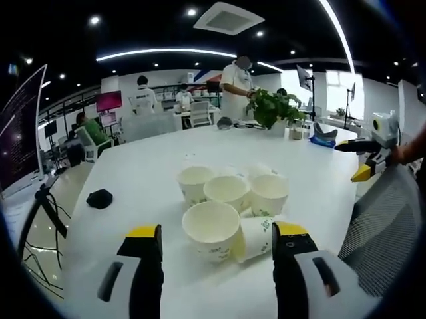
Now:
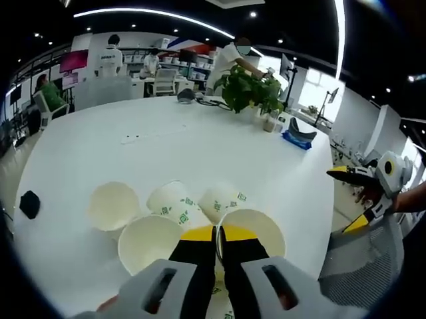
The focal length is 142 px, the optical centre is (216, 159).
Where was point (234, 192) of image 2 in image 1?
[268, 169]
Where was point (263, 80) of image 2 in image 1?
[282, 96]
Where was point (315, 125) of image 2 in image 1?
[346, 127]
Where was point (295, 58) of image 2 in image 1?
[311, 65]
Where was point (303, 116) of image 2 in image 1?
[333, 121]
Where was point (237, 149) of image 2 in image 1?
[272, 155]
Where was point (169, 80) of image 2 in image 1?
[204, 112]
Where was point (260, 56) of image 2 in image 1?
[280, 72]
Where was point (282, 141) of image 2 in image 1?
[311, 145]
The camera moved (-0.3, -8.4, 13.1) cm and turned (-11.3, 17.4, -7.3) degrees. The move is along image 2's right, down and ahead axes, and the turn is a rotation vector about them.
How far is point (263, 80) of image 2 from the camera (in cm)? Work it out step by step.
Same point in image 1: (282, 96)
Lens distortion: too large to triangulate
Depth ≈ 65.1 cm
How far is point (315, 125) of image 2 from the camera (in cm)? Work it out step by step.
Same point in image 1: (346, 127)
Lens distortion: too large to triangulate
Depth ≈ 254.9 cm
